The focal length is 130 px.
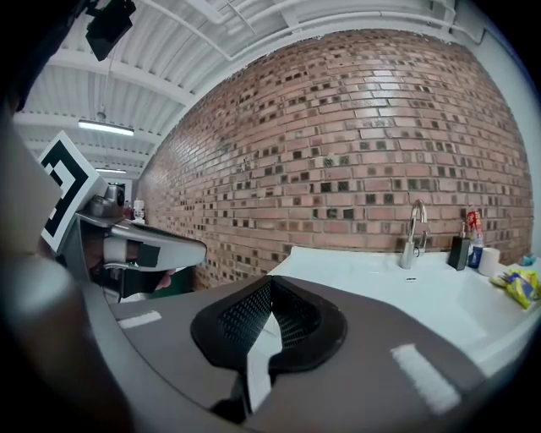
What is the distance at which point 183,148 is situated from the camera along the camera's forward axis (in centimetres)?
131.1

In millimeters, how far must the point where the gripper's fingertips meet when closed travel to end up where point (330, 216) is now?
515

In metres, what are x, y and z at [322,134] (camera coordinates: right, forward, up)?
(0.250, 0.547, 0.388)

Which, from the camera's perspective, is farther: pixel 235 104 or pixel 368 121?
pixel 235 104

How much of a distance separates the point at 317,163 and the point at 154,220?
299.1cm

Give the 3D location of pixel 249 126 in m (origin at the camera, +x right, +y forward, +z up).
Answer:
(-0.155, 0.772, 0.592)

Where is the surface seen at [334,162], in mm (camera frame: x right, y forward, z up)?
(286, 528, 227)

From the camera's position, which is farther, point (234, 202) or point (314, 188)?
point (234, 202)

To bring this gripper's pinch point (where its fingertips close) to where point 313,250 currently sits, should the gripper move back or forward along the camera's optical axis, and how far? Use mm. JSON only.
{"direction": "forward", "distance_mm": 462}

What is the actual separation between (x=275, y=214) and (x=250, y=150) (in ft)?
1.479

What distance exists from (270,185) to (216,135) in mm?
746

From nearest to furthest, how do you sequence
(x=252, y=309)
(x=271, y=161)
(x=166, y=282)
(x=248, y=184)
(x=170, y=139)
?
(x=252, y=309) < (x=166, y=282) < (x=271, y=161) < (x=248, y=184) < (x=170, y=139)

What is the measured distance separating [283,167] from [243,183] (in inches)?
11.15

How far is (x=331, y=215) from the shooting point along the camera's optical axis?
21.25 inches

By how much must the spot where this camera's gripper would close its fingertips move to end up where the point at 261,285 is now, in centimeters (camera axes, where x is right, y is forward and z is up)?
(-0.1, -1.8, -0.3)

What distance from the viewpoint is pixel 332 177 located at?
534mm

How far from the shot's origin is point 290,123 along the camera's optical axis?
62.8cm

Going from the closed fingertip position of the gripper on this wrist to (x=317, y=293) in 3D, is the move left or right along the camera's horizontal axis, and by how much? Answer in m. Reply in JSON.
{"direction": "right", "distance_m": 0.036}

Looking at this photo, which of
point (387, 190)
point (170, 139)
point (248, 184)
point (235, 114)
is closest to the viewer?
point (387, 190)

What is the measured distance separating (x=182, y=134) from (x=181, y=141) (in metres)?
0.137

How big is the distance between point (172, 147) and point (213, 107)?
1056mm

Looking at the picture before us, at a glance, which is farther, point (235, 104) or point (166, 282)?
point (235, 104)

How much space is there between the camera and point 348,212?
50.4 centimetres

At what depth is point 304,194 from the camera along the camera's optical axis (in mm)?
601

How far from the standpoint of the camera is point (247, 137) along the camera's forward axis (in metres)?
0.780

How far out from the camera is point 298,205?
2.021ft

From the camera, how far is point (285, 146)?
2.120 ft
